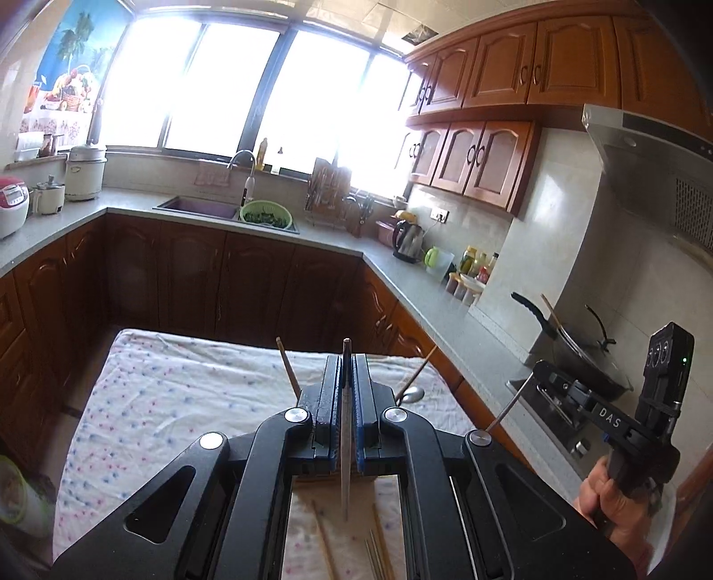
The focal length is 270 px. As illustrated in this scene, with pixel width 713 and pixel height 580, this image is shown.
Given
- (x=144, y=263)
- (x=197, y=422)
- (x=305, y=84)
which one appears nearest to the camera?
(x=197, y=422)

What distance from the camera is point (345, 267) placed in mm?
1474

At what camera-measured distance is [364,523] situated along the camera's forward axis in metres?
0.29

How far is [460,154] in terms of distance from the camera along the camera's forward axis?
3.894 ft

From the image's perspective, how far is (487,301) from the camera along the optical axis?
3.348 feet

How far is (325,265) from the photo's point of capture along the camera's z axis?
4.730 ft

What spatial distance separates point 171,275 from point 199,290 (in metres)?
0.18

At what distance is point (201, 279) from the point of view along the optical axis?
129.5 centimetres

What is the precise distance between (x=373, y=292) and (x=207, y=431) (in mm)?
1026

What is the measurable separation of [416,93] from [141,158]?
1.90 m

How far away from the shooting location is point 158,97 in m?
1.28

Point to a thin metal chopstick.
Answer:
(346, 446)

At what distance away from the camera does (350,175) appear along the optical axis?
5.612 ft

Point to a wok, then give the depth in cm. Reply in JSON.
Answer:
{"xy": [575, 353], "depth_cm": 50.2}

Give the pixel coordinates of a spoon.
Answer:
(412,395)

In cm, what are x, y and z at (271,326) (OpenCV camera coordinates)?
(-41.0, 19.3, 152.9)

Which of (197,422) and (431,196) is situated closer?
(197,422)

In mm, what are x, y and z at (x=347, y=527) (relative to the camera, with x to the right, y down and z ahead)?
(6, 326, 280)

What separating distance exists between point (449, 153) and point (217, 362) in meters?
1.44

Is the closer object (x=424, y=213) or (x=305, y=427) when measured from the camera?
(x=305, y=427)
